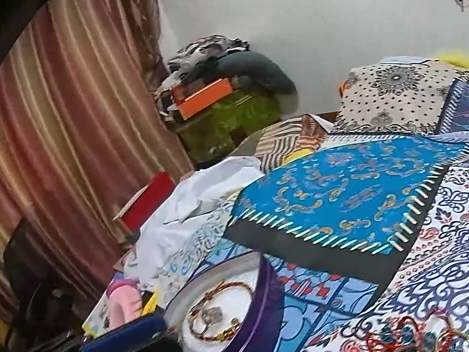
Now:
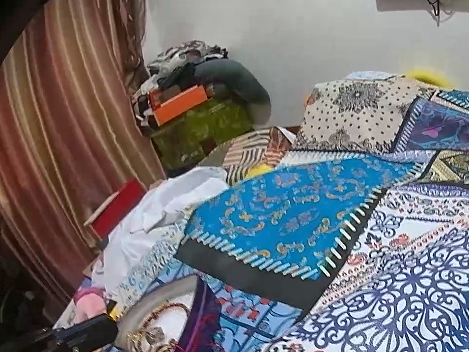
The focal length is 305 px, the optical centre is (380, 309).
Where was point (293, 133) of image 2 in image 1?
[328, 120]
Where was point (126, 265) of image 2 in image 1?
[162, 255]
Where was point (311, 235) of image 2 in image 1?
[376, 210]
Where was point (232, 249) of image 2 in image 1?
[290, 227]
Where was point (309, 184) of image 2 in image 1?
[364, 162]
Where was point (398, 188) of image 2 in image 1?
[460, 165]
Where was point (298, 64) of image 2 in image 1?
[323, 53]
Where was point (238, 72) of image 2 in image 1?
[262, 63]
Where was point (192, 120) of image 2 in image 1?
[219, 112]
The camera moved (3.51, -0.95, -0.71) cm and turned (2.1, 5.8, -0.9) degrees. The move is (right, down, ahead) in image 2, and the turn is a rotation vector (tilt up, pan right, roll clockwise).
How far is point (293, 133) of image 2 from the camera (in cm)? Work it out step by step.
Match in image 1: (328, 120)
Lens distortion: too large to triangulate
Depth ~ 86.7 cm
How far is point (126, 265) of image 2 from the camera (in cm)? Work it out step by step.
Match in image 1: (162, 255)
Lens distortion: too large to triangulate
Depth ~ 54.5 cm
